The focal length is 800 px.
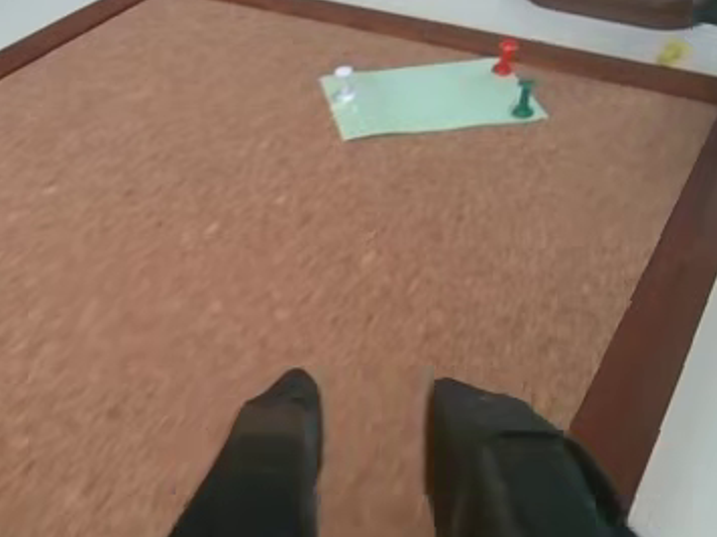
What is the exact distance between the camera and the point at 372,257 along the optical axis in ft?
0.75

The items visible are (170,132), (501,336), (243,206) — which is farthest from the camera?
(170,132)

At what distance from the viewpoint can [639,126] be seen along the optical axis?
290 millimetres

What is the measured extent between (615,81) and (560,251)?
114 millimetres

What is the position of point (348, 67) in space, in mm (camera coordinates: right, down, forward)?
(-4, -73, 301)

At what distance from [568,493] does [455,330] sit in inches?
5.38

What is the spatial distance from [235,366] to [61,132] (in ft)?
0.46

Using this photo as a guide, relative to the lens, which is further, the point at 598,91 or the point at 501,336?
the point at 598,91

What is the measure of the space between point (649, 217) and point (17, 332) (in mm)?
185

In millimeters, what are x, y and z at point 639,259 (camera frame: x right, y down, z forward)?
(79, -2, 231)

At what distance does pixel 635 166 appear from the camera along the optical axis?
0.884 feet

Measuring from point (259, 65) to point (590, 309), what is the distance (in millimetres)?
179

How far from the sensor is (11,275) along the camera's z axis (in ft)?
0.73

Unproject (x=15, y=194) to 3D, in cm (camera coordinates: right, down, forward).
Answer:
(-11.1, -2.4, 25.4)

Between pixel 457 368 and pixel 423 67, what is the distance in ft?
0.54

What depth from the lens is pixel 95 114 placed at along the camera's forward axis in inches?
11.66

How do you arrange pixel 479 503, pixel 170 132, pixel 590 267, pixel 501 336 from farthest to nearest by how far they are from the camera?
pixel 170 132 > pixel 590 267 > pixel 501 336 > pixel 479 503

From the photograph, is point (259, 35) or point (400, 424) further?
point (259, 35)

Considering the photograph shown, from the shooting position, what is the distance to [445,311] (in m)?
0.21

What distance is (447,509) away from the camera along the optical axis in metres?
0.09

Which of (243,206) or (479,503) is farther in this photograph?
(243,206)

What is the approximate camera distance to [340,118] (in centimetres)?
29.3

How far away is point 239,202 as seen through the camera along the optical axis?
25.1cm
